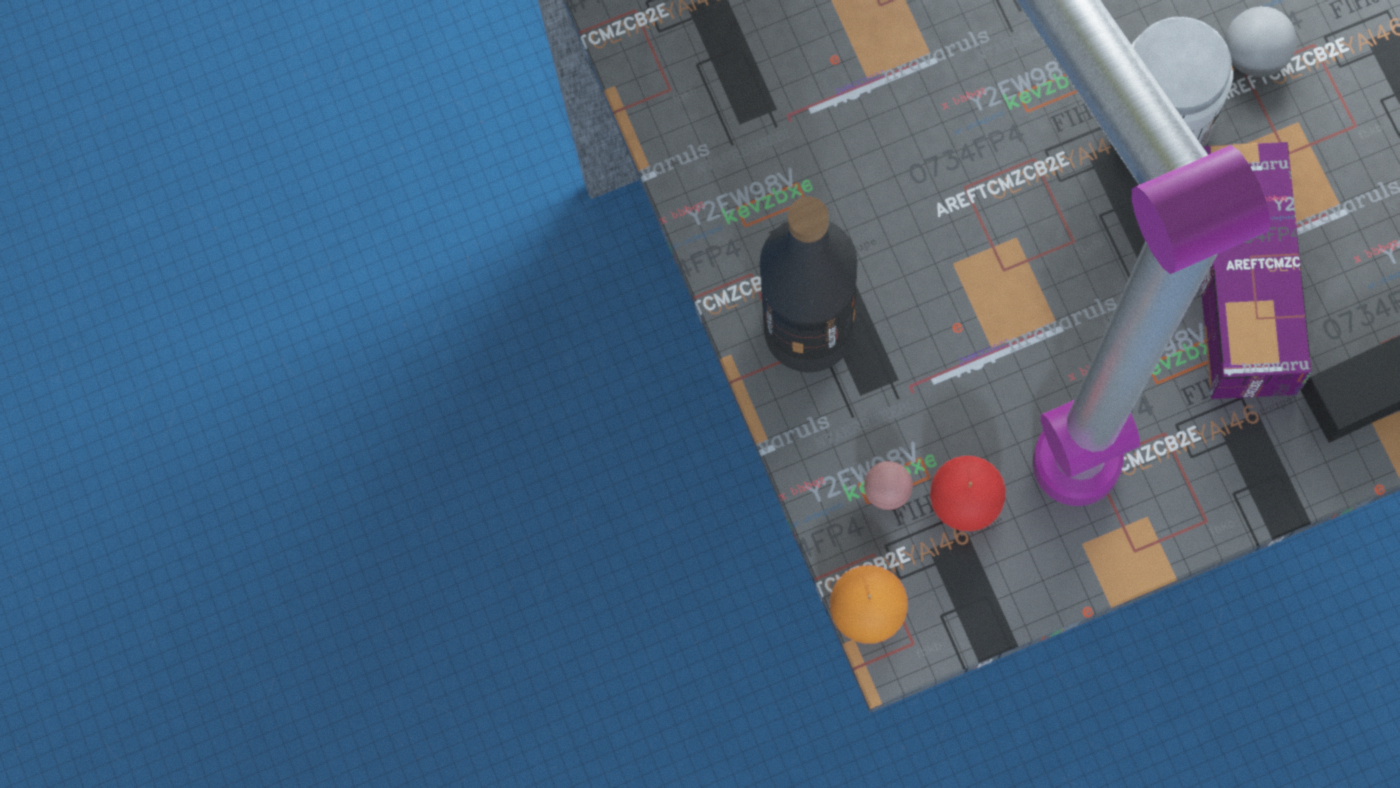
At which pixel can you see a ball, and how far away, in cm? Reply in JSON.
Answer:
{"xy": [1261, 41], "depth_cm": 221.7}

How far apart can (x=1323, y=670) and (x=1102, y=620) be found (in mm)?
242

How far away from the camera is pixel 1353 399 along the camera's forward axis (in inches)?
84.61

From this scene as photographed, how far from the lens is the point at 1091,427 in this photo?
6.503 feet

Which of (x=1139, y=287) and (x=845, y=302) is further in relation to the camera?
(x=845, y=302)

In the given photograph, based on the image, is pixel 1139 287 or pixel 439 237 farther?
pixel 439 237

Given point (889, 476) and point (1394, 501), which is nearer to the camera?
point (889, 476)

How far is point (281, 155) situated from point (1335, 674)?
1322 mm

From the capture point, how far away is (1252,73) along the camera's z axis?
2240mm

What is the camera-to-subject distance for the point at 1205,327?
2.21 m

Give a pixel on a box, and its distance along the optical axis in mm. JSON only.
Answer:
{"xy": [1259, 295], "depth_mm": 2146}

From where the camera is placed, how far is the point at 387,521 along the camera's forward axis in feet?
9.66

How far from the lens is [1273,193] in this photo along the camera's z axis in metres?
2.17

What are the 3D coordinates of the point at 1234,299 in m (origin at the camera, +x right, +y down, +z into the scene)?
(0.434, -0.077, 2.146)

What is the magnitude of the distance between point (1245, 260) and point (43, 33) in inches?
62.19

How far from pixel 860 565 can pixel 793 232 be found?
1.165ft

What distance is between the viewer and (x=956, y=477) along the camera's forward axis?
7.007 ft

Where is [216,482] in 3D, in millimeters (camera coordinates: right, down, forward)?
(-542, 99, 2963)

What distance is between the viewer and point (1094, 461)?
2.06 m
